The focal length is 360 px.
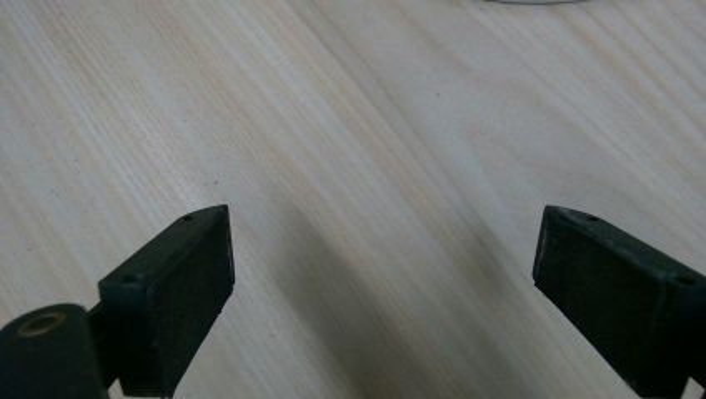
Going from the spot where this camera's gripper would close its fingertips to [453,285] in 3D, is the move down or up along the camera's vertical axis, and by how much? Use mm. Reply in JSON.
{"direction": "down", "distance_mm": 21}

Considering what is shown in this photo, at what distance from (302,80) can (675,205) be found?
130 millimetres

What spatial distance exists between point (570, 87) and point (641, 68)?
0.081 feet

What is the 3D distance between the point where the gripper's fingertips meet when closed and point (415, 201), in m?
0.016

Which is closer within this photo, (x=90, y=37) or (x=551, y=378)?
(x=551, y=378)

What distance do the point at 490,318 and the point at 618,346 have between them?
0.048 metres

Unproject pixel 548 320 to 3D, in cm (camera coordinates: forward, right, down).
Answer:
(11.4, 6.2, 3.9)

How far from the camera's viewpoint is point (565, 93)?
4.79 inches

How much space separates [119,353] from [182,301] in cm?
1.2

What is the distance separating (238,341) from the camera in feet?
0.388

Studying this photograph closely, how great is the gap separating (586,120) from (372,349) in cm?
10.4

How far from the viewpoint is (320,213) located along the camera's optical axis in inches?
4.79

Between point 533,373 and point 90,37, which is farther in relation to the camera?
point 90,37

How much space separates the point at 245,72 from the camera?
0.129m

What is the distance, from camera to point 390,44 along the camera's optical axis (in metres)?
0.127

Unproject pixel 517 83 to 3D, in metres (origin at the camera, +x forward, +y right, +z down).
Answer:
(0.123, 0.056, -0.039)

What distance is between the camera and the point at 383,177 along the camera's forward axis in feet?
0.400

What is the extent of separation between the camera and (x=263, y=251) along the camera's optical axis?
121 mm

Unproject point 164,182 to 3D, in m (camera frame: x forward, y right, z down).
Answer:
(0.126, -0.066, -0.006)

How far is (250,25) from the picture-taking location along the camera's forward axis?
131 mm

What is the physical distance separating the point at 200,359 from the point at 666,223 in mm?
157

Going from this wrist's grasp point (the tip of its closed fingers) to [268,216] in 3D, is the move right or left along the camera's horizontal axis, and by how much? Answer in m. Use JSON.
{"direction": "left", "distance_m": 0.037}

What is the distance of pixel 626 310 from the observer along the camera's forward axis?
66mm

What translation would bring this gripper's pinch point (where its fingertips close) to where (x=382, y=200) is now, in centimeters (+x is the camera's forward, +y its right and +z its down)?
(0.9, 0.1, -0.6)
